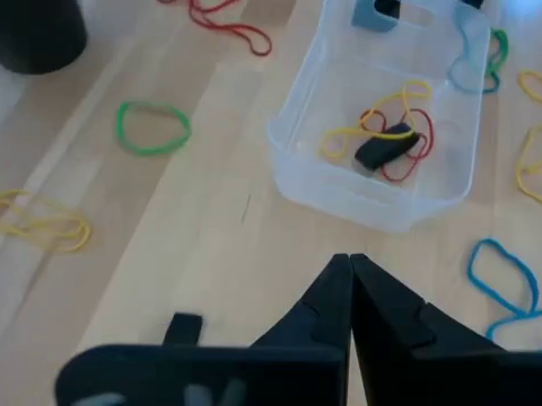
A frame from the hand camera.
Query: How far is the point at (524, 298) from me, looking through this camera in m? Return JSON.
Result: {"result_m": 0.276}
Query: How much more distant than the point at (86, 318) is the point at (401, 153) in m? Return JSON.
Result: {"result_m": 0.053}
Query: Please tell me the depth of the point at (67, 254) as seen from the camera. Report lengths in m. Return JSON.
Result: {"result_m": 0.278}
